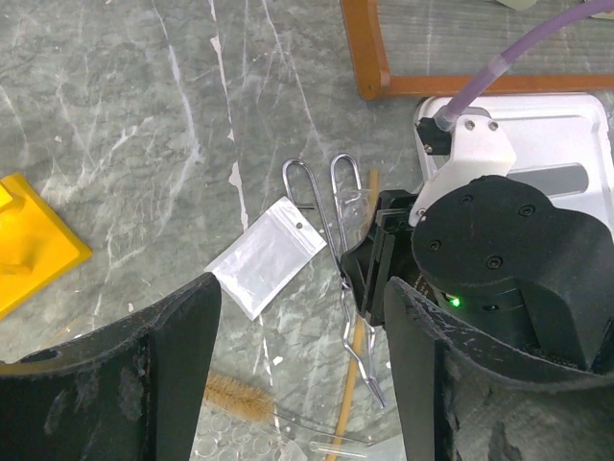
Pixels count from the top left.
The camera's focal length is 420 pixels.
Q: Hit the tube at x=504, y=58 sideways toward the nearest side edge of the frame. Which way is that, right or left?
A. right
B. left
A: A
Q: Is the tube's center x pixel coordinate less than the white packet at x=258, y=264's?
A. yes
B. no
A: B
Q: Counting pixel rows from the top of the image, which of the white packet at x=258, y=264 or the tube has the lower row index?
A. the white packet
B. the tube
A: B
Q: Discarding the one that sits lower in the picture, which of the tube or the white packet at x=258, y=264 is kept?
A. the white packet
B. the tube
A: B
